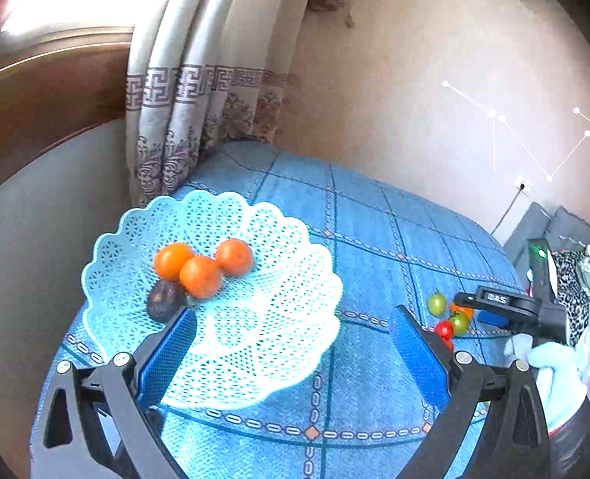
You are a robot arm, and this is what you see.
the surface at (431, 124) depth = 95.4 cm
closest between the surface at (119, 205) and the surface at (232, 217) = the surface at (232, 217)
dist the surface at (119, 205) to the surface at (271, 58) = 56.4 cm
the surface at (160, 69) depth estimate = 18.4 cm
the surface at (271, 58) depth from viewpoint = 54.6 cm
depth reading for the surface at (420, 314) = 27.6 cm
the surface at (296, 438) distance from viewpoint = 14.1 cm
